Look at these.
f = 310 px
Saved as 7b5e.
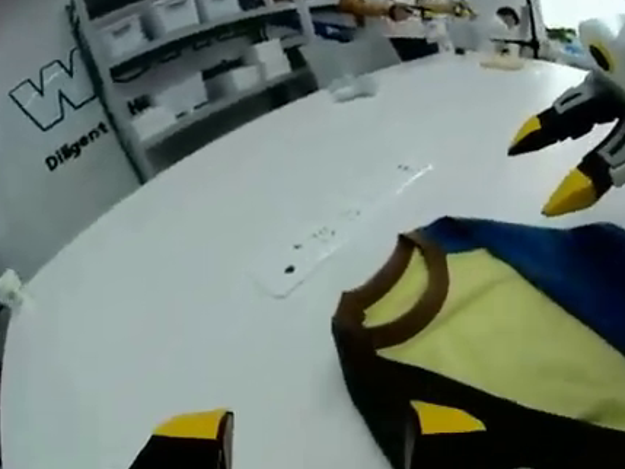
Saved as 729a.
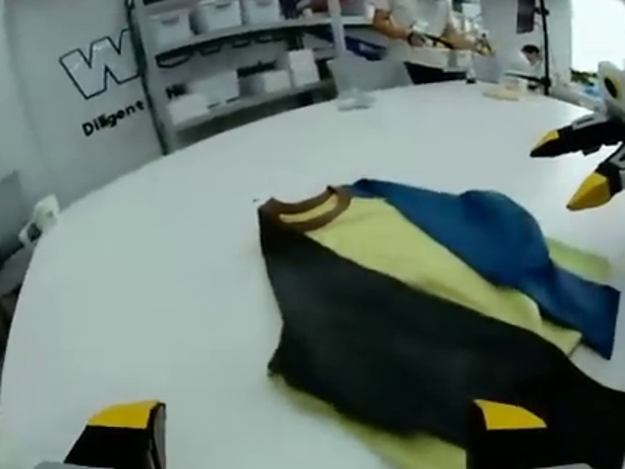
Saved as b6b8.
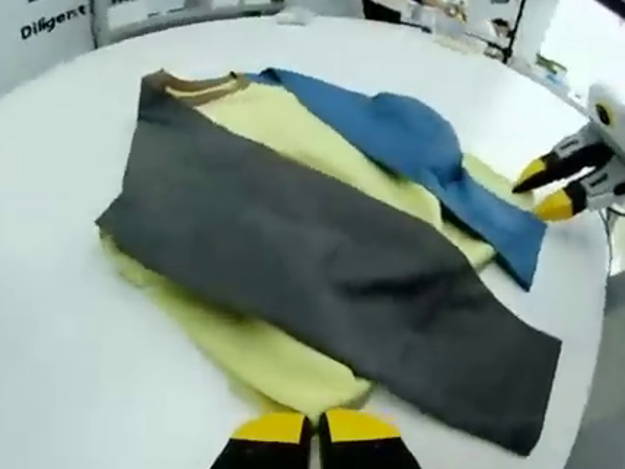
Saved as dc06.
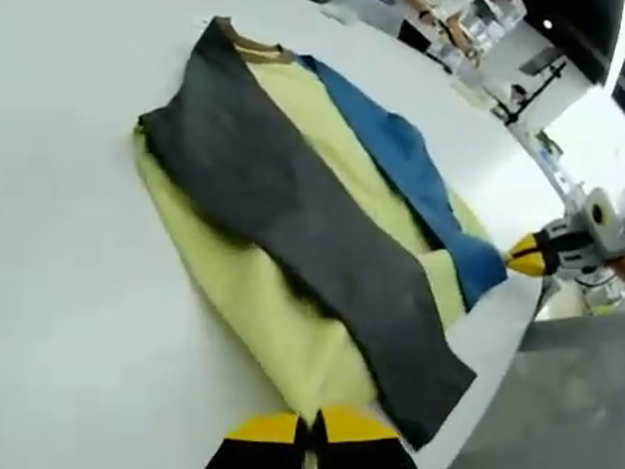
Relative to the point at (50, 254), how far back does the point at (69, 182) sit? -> 1.0 inches
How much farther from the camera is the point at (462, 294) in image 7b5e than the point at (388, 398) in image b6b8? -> 3.9 inches
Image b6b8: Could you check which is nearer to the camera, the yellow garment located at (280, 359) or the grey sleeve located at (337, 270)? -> the yellow garment
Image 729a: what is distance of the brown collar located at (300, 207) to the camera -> 16.2 inches
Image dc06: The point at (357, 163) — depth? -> 11.7 inches
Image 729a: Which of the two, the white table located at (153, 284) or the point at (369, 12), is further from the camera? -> the point at (369, 12)
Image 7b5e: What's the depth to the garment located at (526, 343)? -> 7.0 inches
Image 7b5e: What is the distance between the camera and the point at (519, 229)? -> 10.2 inches
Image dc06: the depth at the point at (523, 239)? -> 12.4 inches
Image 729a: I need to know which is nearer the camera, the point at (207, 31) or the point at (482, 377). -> the point at (482, 377)
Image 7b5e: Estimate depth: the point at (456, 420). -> 3.0 inches
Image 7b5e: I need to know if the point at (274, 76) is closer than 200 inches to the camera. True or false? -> true
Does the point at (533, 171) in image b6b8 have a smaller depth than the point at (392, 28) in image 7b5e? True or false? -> true
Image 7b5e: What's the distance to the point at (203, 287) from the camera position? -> 12.8 inches
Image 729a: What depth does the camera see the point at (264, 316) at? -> 10.9 inches
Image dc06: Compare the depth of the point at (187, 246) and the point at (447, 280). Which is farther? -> the point at (447, 280)
